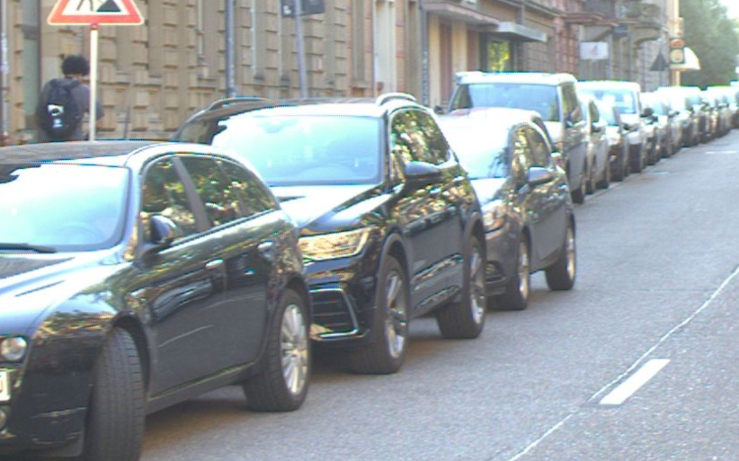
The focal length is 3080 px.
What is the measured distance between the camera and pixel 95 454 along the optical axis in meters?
13.1

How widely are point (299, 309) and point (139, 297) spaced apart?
2.26 m

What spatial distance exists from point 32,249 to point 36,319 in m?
2.48

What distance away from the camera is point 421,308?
60.5 ft

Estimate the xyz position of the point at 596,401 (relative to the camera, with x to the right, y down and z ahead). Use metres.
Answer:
(1.22, 0.91, 16.54)

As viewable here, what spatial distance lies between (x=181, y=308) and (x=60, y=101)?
16423 mm

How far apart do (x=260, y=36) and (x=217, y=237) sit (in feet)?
111

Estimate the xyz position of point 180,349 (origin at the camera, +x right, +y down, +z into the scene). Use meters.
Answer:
(-0.86, 0.54, 14.07)

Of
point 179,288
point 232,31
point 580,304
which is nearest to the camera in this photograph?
point 179,288

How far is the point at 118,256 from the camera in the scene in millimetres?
13805

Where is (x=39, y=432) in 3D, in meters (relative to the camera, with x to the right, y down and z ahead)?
(-1.37, 0.83, 12.82)

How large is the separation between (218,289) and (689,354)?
5563 mm

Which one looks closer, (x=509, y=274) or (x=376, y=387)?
(x=376, y=387)

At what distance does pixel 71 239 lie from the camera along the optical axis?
53.2ft

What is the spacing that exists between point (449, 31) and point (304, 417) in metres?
53.4

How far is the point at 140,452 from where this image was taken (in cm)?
1327

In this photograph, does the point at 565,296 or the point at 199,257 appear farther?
the point at 565,296

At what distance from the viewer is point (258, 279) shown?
14864 mm

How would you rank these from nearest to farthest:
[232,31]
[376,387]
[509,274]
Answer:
1. [376,387]
2. [509,274]
3. [232,31]

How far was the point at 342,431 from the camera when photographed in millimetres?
15158

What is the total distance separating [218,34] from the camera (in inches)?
1746

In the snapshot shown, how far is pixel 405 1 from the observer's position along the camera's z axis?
64.0 meters

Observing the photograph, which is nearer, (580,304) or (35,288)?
(35,288)
